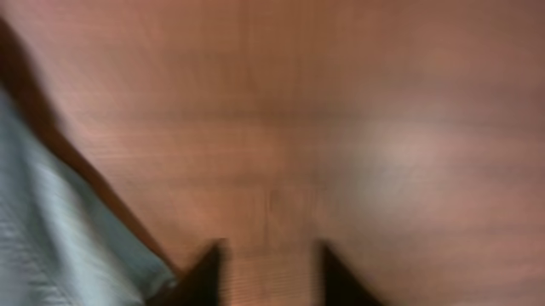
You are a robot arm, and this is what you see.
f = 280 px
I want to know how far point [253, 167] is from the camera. 7.8in.
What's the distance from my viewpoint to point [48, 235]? 6.4in.
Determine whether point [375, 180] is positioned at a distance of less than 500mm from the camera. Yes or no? Yes.
